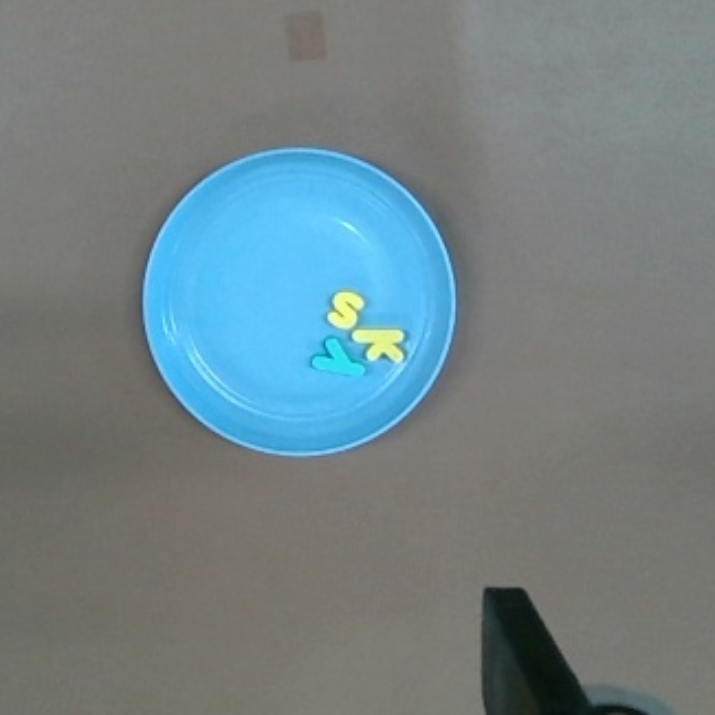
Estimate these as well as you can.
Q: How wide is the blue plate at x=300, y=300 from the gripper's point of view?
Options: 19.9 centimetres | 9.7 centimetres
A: 19.9 centimetres
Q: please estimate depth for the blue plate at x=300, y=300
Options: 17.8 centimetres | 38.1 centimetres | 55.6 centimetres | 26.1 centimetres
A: 55.6 centimetres
